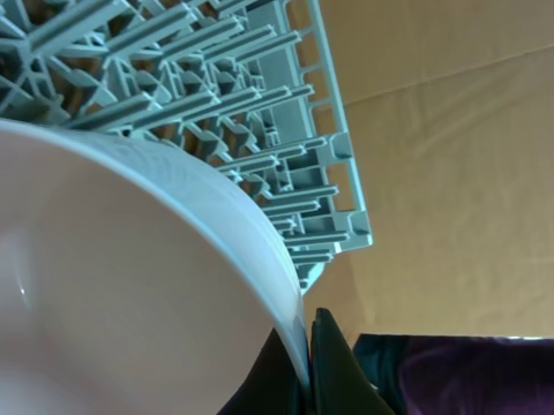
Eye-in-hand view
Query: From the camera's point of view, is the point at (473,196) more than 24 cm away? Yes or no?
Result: Yes.
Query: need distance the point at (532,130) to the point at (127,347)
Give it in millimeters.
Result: That's roughly 540 mm.
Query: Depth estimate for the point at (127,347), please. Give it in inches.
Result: Somewhere near 5.4 in.
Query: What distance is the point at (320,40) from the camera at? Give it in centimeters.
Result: Roughly 40.7 cm.
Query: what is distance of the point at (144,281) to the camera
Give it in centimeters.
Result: It's about 13.2 cm away.
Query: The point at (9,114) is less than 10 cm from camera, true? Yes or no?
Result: No.
